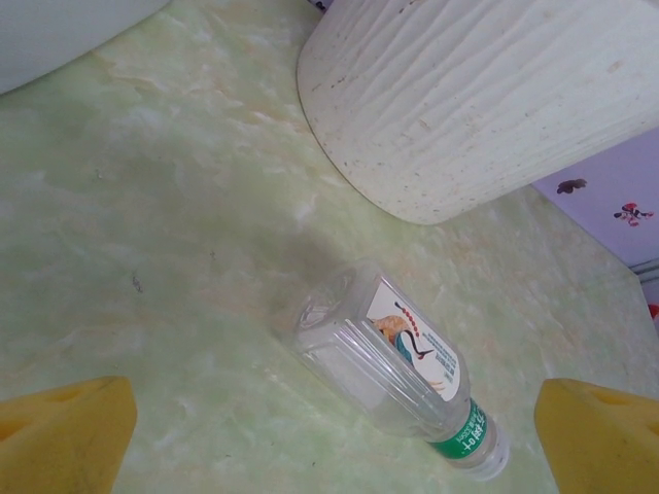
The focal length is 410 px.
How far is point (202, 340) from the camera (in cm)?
21.1
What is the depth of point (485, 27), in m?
0.21
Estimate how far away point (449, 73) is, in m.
0.24
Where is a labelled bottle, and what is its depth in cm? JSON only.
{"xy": [360, 334], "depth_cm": 20.2}
